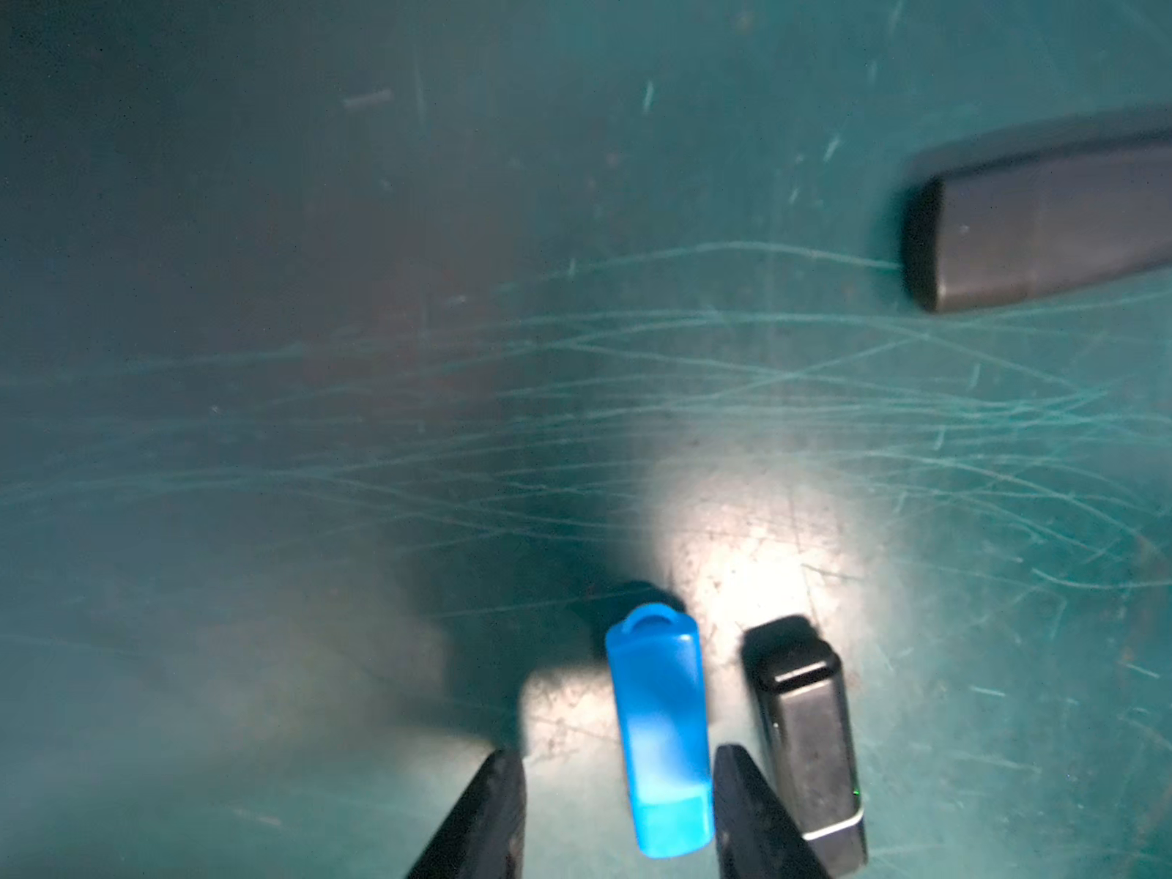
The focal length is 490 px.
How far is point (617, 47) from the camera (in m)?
0.07
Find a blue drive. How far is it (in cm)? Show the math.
Position in the image: (652, 642)
Endpoints: (622, 736), (706, 723)
Size in pixels = √((706 - 622)² + (736 - 723)²) = 85 px
Real size ≈ 1.6 cm
Depth = focal length · real size / size in pixels = 490 · 1.6 / 85 = 9.2 cm
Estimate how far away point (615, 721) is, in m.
0.10
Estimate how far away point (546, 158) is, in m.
0.07
